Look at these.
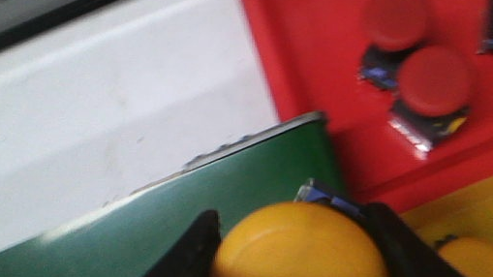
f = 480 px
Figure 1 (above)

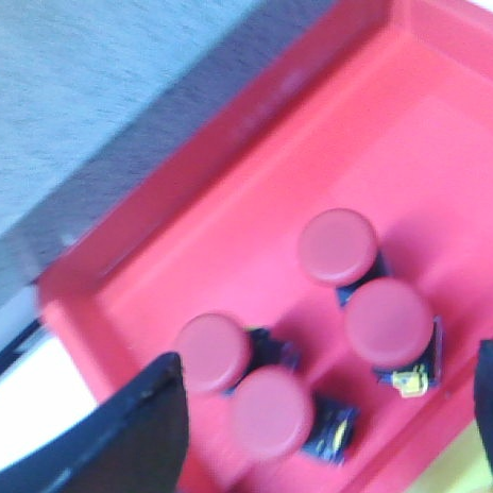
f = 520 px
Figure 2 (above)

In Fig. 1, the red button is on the right.
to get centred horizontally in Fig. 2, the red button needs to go left.
